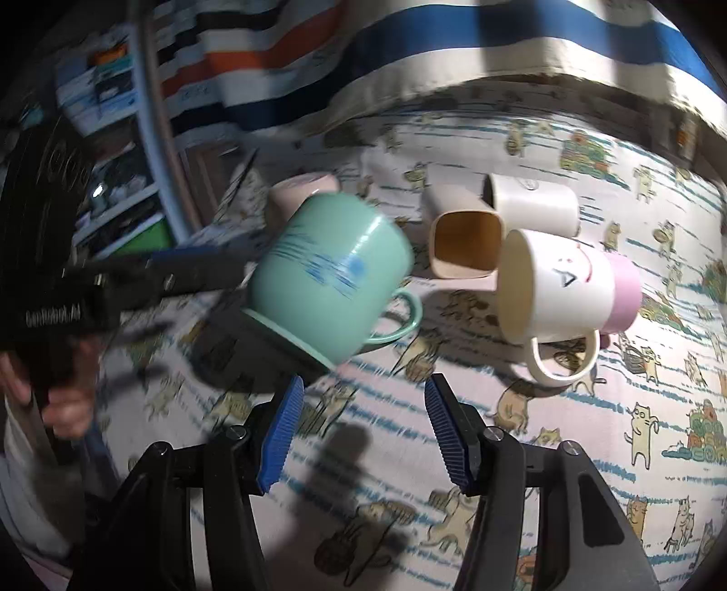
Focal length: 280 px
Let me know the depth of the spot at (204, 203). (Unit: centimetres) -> Its depth is about 124.9 cm.
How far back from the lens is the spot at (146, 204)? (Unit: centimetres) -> Maybe 100.1 cm.
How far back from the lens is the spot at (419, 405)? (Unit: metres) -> About 0.161 m.
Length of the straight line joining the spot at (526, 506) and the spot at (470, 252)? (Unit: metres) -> Around 0.241 m, point to point.
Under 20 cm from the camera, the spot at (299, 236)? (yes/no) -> Yes
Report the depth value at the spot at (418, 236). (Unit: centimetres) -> The camera is 33.4 cm from the spot at (418, 236).
